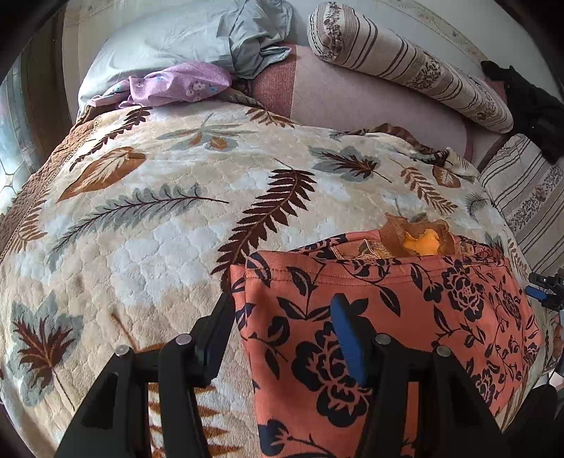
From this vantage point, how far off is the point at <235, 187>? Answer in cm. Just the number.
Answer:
26.4
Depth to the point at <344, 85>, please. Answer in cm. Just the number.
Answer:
41.3
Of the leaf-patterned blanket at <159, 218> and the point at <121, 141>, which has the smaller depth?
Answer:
leaf-patterned blanket at <159, 218>
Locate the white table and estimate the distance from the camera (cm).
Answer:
not in this picture
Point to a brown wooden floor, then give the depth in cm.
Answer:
not visible
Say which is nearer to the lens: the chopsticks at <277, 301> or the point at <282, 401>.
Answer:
not in this picture
